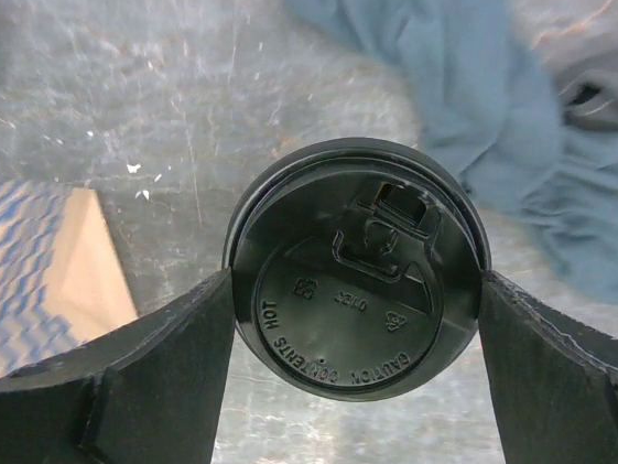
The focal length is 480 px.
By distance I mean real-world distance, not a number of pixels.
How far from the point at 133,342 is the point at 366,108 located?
37.1 centimetres

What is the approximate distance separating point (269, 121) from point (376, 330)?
315 mm

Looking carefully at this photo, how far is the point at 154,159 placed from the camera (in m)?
0.430

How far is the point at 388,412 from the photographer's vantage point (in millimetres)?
427

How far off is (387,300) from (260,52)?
0.344 metres

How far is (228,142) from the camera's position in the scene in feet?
1.410

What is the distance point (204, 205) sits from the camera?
16.92 inches

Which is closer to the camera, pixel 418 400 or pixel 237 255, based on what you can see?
pixel 237 255

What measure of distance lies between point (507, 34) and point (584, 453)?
38.5 centimetres

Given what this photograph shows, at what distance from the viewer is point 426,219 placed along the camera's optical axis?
137 millimetres

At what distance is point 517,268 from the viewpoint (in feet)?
1.400

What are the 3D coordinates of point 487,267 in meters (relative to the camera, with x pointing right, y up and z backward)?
(0.055, -0.011, -0.143)

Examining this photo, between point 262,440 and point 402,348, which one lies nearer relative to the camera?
point 402,348

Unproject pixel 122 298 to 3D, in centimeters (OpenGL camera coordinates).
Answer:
(-15.8, -5.7, -43.0)

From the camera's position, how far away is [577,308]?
1.399ft

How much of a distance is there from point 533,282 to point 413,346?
332 mm

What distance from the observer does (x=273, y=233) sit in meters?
0.142

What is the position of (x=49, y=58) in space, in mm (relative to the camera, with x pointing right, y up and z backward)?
(-221, 149, -432)

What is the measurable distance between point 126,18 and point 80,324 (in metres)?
0.268

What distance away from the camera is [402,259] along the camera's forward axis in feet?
0.462

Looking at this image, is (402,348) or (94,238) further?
(94,238)
